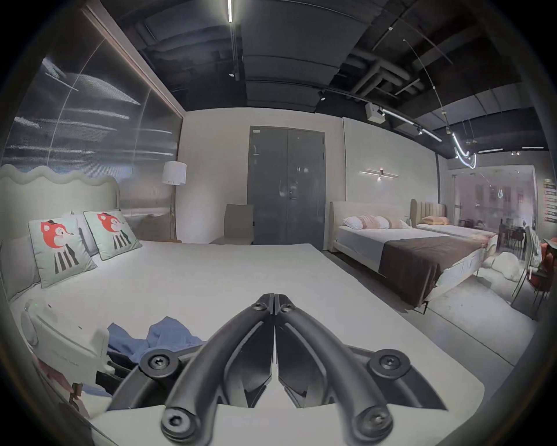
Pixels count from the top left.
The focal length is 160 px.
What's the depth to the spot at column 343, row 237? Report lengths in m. 2.561 m
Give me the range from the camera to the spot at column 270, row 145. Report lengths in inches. 109.5 in
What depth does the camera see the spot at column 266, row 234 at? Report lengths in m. 2.950 m
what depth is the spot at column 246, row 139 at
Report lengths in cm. 271.2 cm
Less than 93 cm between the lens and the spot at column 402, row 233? Nope
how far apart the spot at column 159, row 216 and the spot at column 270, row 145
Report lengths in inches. 88.7 in
